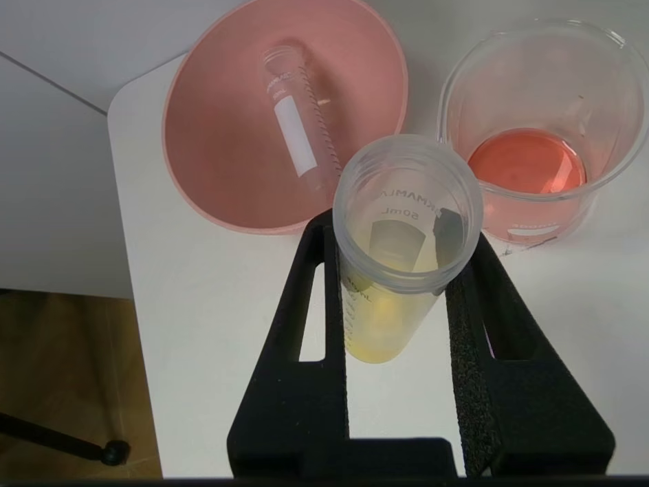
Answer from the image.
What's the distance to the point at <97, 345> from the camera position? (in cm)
138.4 centimeters or so.
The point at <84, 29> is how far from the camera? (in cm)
The point at <84, 29> sits about 33.5 centimeters away.
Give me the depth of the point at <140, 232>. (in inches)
I'd estimate 14.3 inches.
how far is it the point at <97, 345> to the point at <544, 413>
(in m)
Around 1.526 meters, point to point.
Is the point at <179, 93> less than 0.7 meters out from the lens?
Yes
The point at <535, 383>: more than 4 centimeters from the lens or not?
Yes
